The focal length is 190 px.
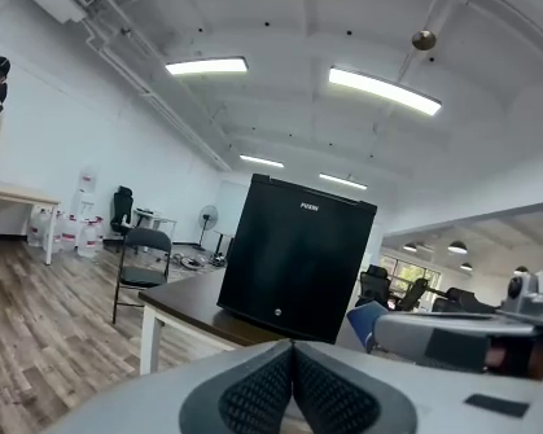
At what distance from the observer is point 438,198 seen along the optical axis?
3.064 m

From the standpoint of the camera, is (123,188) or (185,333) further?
(123,188)

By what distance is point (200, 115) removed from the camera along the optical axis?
4.238 meters

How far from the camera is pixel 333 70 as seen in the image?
175.2 centimetres

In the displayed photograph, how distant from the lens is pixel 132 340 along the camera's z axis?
3.829 ft

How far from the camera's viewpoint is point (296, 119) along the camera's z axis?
4349 mm

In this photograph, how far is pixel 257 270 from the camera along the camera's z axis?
1.962ft

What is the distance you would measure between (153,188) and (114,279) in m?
2.618

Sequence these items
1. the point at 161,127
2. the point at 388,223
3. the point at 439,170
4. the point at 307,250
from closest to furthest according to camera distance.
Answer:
the point at 307,250
the point at 439,170
the point at 161,127
the point at 388,223

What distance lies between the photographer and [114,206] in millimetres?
3222

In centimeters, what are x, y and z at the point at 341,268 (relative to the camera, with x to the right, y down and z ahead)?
(21.3, 15.6, 55.7)

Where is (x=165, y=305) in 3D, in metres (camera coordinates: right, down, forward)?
(-0.334, 0.262, 0.533)

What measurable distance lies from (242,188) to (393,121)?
4323 mm

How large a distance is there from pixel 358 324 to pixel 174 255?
12.509 feet

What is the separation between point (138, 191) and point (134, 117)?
4.751ft

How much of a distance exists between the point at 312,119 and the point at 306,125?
307 millimetres

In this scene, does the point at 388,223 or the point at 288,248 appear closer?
the point at 288,248

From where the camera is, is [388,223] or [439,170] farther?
[388,223]

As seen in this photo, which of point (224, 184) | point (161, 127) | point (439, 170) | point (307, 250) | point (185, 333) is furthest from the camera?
point (224, 184)

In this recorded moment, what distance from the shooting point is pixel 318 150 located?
16.833ft

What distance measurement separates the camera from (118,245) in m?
3.375

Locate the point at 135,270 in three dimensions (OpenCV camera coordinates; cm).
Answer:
(-127.5, 45.5, 160.3)

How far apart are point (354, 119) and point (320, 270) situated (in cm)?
401.0
